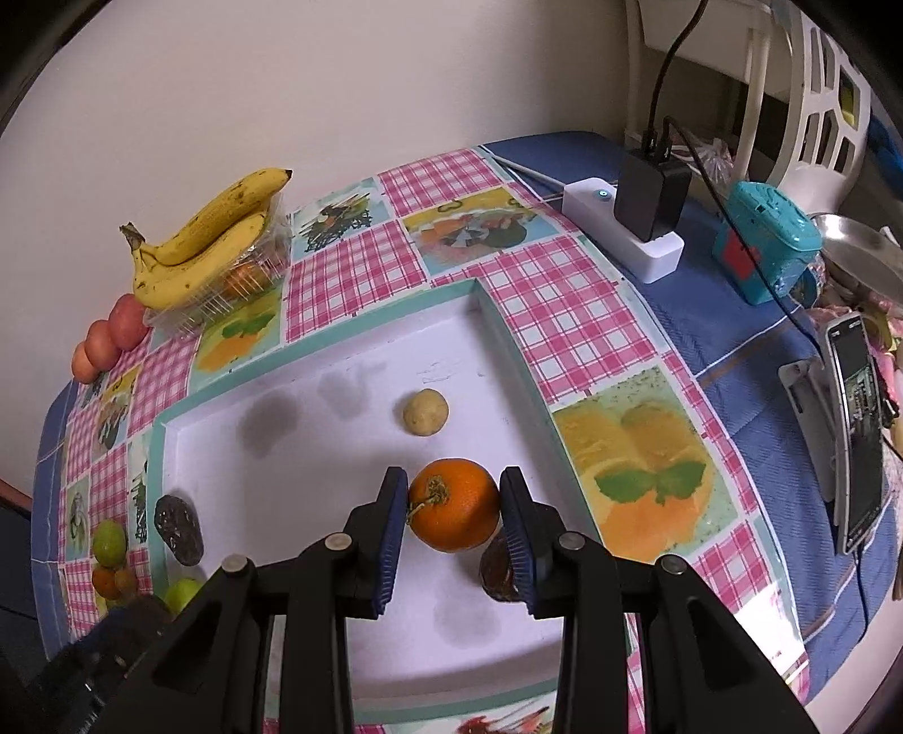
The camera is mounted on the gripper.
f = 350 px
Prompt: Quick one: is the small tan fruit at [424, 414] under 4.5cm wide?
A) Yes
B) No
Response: A)

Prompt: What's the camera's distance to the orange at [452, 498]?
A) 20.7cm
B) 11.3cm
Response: B)

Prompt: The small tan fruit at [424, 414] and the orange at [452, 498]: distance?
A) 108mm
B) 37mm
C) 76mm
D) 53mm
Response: C)

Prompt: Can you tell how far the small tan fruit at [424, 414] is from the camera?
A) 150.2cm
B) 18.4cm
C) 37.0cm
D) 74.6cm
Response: B)

